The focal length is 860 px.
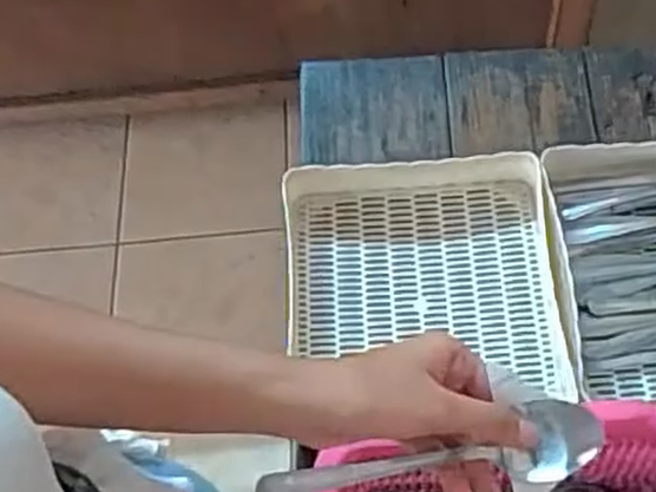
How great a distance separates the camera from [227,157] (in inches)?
64.55

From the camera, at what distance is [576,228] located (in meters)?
0.707

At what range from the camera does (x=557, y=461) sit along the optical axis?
441 millimetres

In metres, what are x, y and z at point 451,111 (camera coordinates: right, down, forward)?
(0.115, -0.125, 0.775)

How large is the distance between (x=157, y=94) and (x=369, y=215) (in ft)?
2.670

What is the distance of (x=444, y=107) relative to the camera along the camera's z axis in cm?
77.3

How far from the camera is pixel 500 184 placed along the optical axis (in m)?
0.723

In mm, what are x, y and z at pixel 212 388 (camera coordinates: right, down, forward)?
(-53, 66, 425)

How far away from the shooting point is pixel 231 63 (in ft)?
4.500

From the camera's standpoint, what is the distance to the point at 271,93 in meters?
1.535

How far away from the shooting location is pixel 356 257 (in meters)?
0.758

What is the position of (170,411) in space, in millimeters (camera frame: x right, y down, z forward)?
(-75, 78, 439)

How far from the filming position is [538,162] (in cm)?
68.9
